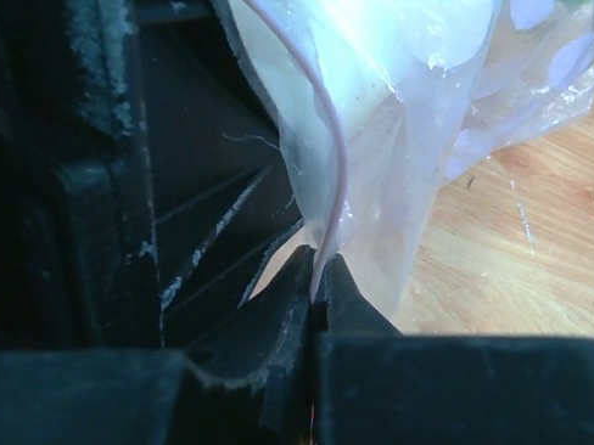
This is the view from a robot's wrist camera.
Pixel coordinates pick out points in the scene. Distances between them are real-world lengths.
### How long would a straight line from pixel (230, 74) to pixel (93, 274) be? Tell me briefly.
Approximately 4.3 cm.

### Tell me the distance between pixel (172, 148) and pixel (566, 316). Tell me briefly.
25.9 cm

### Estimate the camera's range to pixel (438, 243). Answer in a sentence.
It's 26.8 cm away.

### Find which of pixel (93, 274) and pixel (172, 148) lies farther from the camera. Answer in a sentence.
My answer is pixel (172, 148).

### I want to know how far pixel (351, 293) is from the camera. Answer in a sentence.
The camera is 11.1 cm from pixel (351, 293).

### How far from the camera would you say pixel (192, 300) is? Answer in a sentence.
The depth is 10.3 cm.

